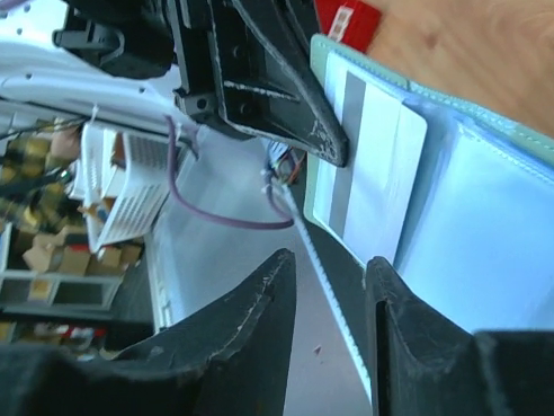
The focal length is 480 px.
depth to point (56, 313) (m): 4.14
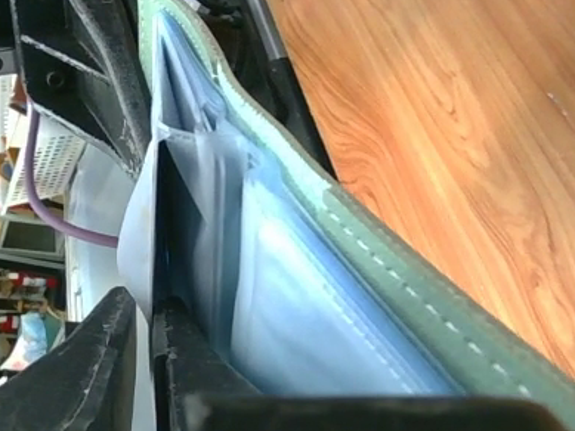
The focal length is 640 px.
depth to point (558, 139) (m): 0.26
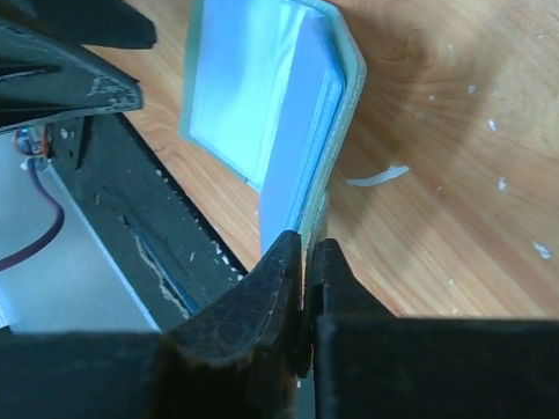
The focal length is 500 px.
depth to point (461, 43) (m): 0.16
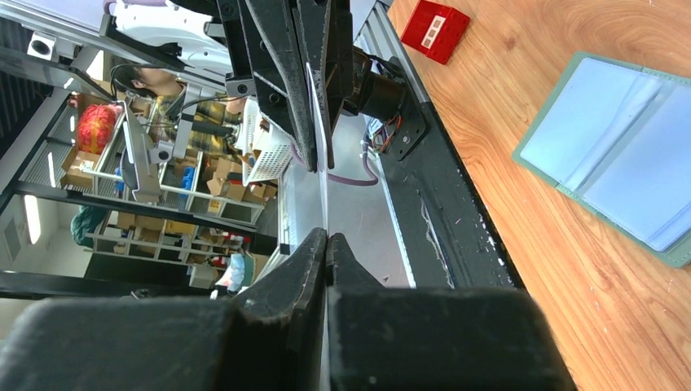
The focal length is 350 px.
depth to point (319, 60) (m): 0.16
